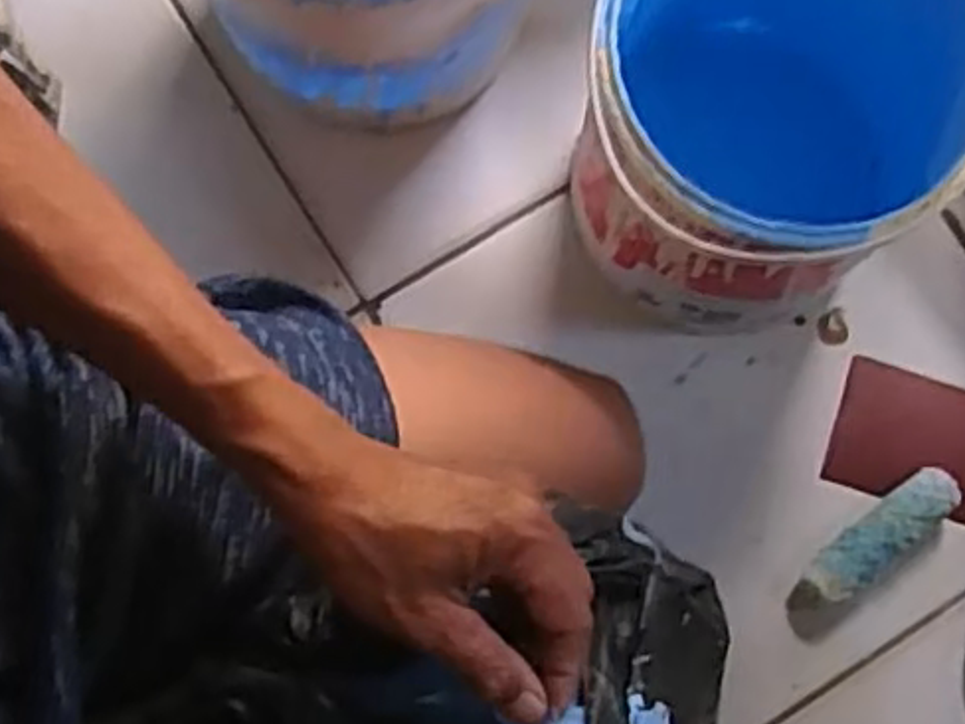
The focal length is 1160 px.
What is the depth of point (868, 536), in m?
0.640
